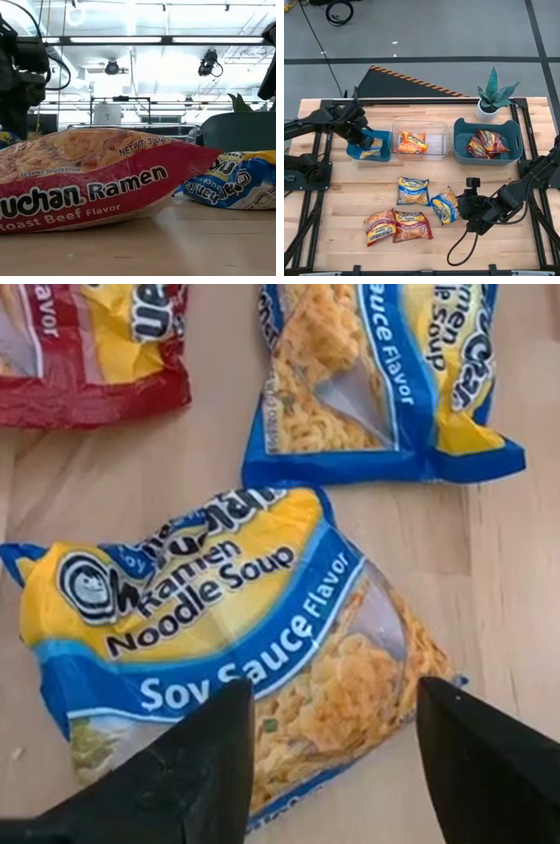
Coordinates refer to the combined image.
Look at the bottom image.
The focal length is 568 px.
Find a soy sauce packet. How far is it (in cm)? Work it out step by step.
Pixel: (226, 624)
Opposite edges: (47, 707), (410, 610)
Apparent span = sqrt((410 - 47)^2 + (707 - 610)^2) = 376 px
Real span ≈ 11.5 cm
Depth = focal length * real span / apparent span = 568 * 11.5 / 376 = 17.4 cm
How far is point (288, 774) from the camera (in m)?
0.164
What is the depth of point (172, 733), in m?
0.079
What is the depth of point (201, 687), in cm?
15.7
